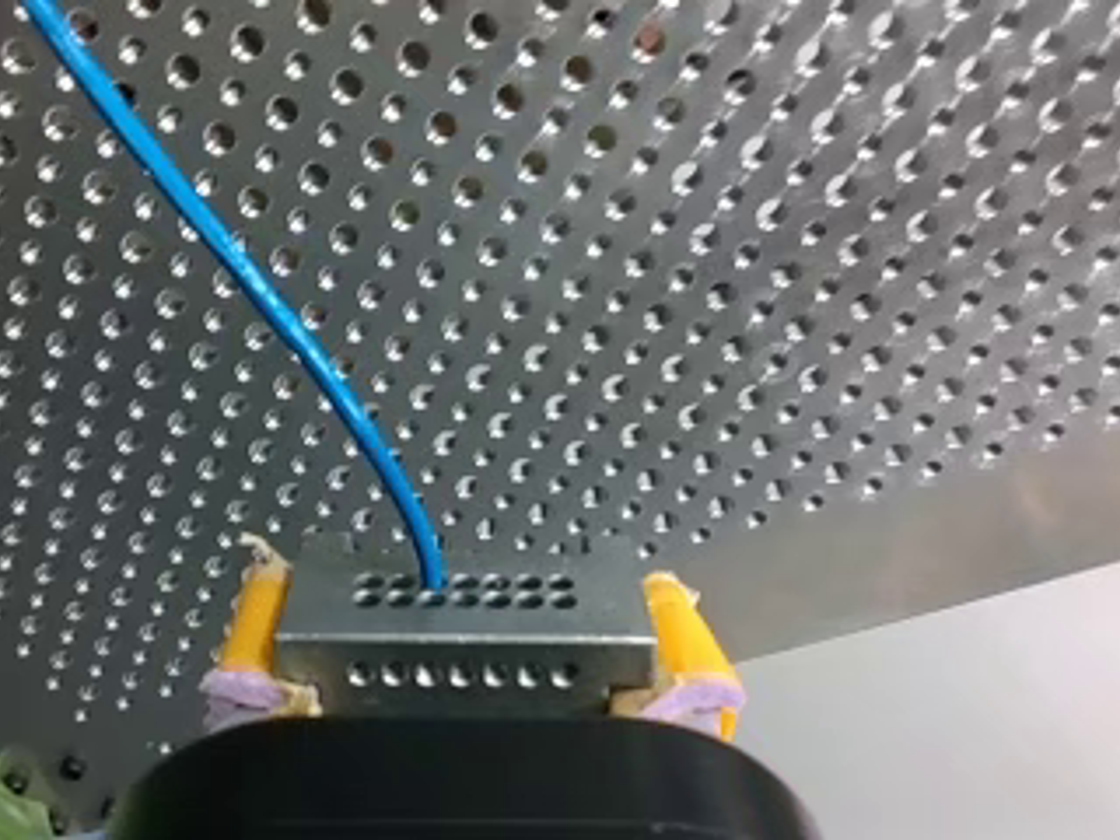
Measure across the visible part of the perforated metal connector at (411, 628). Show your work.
Actual span ≈ 4.0 cm
Edge pixels: (281, 628), (649, 628)
Span in pixels = 649 - 281 = 368 px
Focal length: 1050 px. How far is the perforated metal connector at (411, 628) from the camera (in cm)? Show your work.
Depth = focal length × actual span / span in pixels = 1050 × 4.0 / 368 = 11.4 cm
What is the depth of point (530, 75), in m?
0.291
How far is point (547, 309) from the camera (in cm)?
33.0
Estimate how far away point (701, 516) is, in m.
0.375
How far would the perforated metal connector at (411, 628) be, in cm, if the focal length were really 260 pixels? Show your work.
Depth = focal length × actual span / span in pixels = 260 × 4.0 / 368 = 2.8 cm
